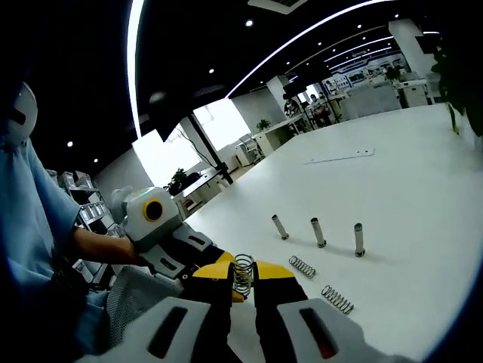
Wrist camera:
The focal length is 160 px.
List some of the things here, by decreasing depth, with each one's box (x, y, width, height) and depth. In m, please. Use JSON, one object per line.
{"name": "office chair", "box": [239, 135, 24, 29], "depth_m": 4.538}
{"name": "green potted plant", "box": [256, 119, 15, 13], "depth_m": 4.211}
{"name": "white desk", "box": [253, 113, 51, 44], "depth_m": 3.837}
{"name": "white desk", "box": [171, 167, 50, 52], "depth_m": 3.619}
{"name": "green potted plant", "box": [168, 169, 19, 26], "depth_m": 2.148}
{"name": "metal pin", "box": [272, 215, 17, 25], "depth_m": 0.303}
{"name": "metal pin", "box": [310, 218, 17, 30], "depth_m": 0.232}
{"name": "metal pin", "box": [354, 223, 11, 34], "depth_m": 0.169}

